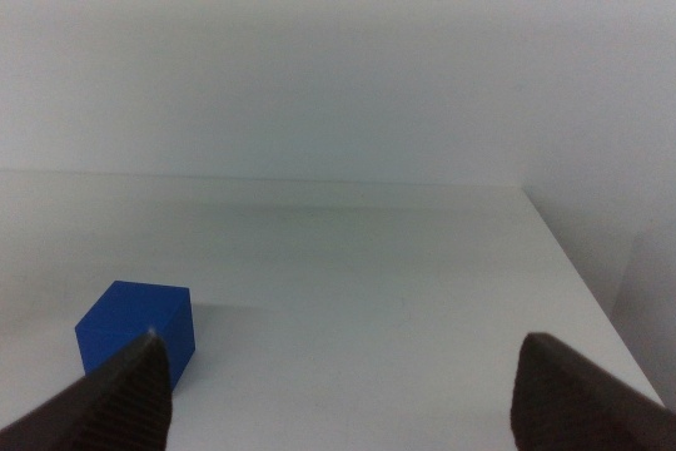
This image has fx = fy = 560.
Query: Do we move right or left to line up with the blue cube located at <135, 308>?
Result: Left.
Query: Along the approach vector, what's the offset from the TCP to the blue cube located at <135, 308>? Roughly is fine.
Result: 0.21m.
